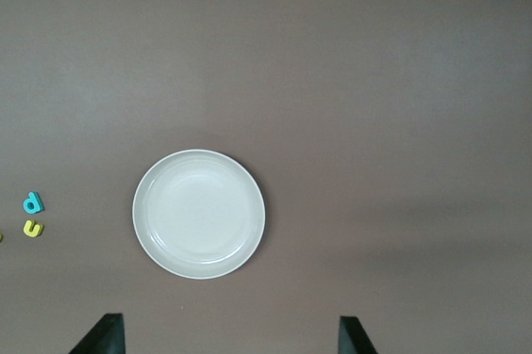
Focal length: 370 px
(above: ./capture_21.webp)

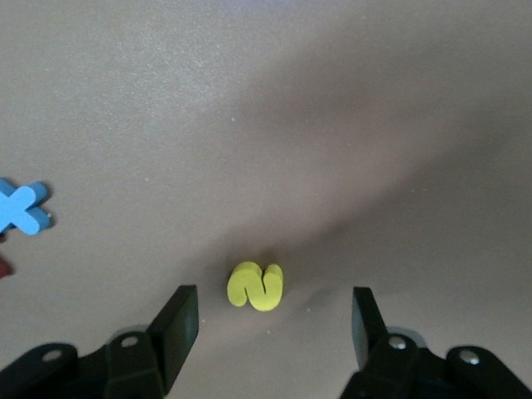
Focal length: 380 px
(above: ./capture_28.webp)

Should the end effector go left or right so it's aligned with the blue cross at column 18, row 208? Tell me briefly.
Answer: That's left.
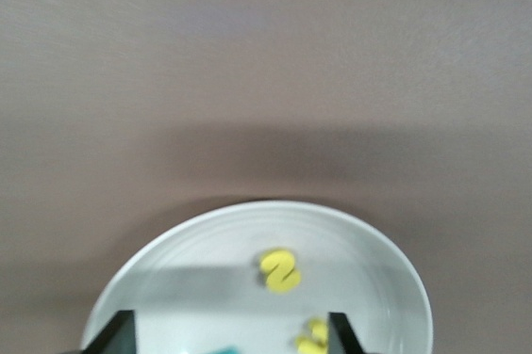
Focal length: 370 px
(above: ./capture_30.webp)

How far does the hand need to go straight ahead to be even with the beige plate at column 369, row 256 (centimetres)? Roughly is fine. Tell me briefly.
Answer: 5 centimeters.
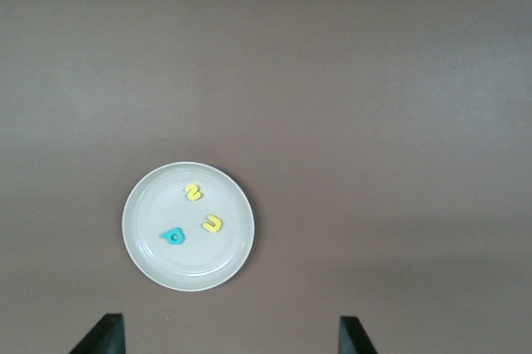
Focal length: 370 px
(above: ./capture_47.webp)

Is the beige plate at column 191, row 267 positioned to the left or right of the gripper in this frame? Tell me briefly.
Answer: left
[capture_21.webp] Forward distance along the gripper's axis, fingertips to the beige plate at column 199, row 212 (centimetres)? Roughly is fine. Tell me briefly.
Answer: 40 centimeters forward.
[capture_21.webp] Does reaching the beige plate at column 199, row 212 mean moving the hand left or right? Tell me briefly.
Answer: That's left.
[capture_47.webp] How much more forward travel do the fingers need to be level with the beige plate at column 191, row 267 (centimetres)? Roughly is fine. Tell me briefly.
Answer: Estimated 40 centimeters.
